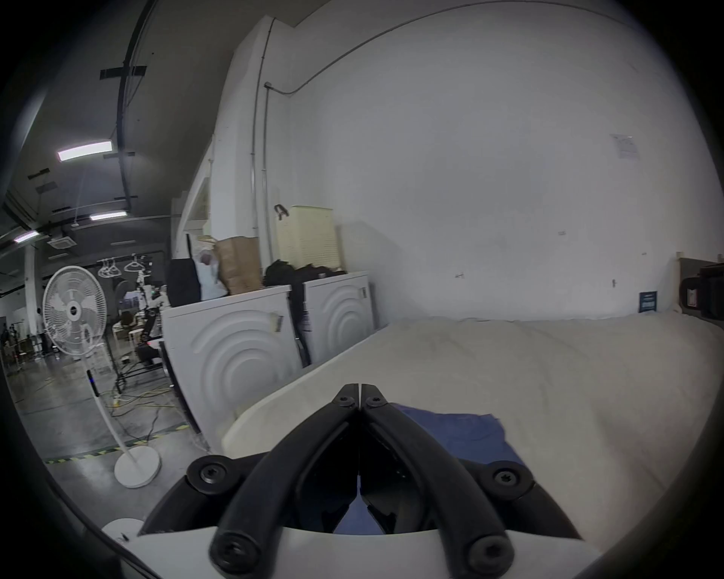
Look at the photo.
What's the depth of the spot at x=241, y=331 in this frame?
About 0.744 m.

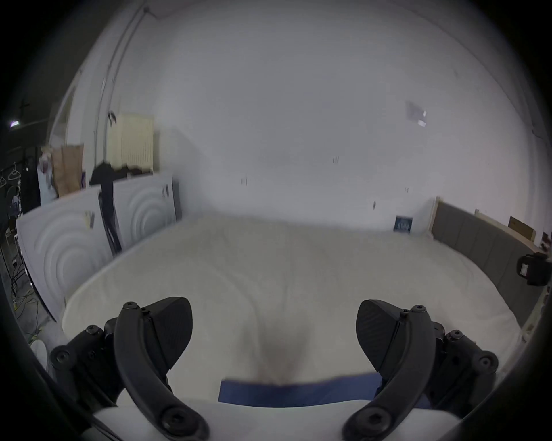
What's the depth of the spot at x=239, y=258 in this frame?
About 0.664 m.

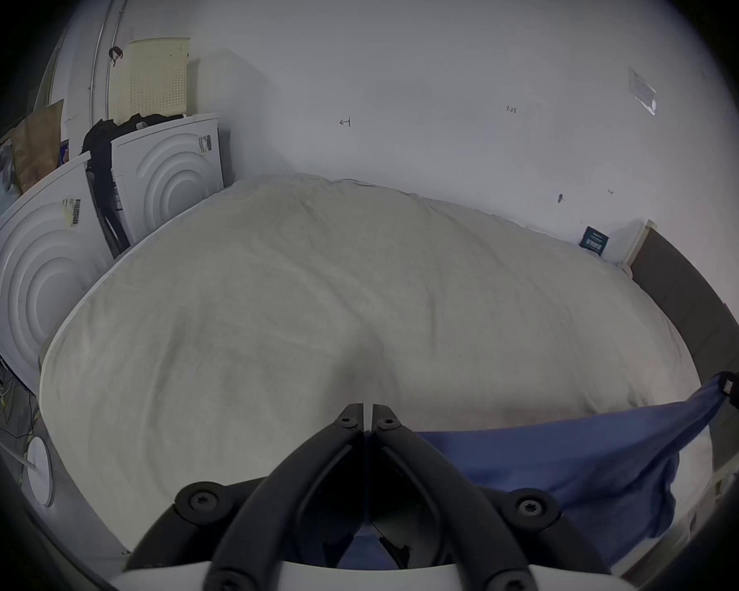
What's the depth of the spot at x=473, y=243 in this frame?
About 0.586 m.

